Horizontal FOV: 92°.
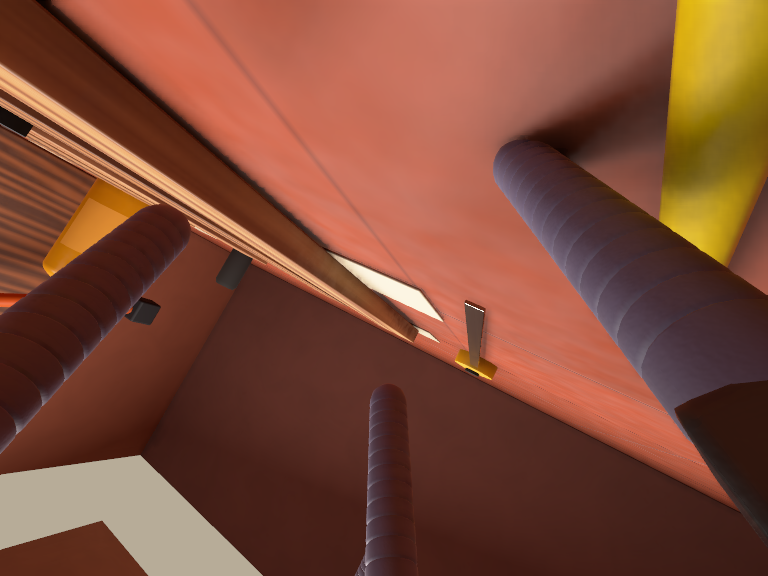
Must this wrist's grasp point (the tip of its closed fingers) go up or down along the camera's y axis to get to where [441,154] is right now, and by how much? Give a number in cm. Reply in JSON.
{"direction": "up", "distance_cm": 4.2}

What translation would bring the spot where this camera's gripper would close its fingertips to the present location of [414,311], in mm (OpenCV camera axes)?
(63, 46, 503)

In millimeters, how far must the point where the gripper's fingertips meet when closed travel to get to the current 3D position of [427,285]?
232

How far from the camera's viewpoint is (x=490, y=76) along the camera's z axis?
0.288ft

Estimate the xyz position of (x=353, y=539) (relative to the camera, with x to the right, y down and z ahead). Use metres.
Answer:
(-0.252, 2.078, 3.049)

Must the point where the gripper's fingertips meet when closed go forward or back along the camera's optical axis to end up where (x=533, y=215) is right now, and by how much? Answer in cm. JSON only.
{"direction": "back", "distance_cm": 6.0}

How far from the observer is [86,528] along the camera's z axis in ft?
12.530

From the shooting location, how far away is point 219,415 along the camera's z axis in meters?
3.777

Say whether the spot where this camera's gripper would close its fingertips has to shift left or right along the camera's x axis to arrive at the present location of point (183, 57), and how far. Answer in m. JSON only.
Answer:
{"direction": "left", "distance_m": 0.075}

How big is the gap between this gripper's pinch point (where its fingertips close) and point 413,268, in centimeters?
18.8

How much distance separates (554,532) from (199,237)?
12.598ft

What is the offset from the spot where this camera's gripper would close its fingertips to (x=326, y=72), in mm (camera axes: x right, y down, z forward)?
(-8, -63, -23)

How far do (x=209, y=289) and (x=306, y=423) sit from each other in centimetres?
172.1

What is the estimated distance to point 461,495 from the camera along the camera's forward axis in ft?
9.510

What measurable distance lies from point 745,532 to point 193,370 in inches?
186.79

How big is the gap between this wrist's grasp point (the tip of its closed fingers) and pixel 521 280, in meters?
0.117

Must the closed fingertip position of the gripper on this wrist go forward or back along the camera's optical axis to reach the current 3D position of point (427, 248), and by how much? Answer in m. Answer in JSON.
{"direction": "forward", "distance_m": 0.106}

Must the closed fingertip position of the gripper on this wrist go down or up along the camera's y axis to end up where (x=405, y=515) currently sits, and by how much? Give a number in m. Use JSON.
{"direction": "down", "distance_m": 0.083}

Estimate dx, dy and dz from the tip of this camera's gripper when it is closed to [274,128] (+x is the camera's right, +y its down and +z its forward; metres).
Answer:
(-0.044, -0.073, 0.041)

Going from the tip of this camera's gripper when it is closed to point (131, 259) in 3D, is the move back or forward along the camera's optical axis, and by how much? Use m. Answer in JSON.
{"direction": "back", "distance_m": 0.045}
